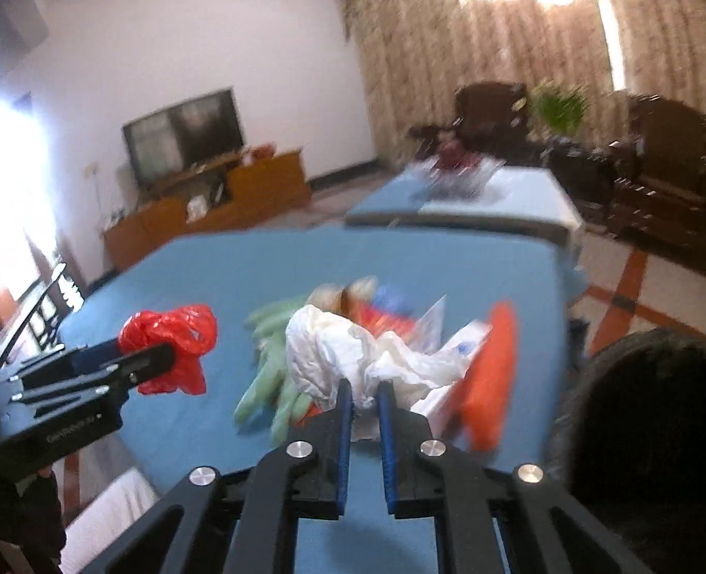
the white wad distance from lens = 129 mm
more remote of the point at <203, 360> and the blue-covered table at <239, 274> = The blue-covered table at <239, 274>
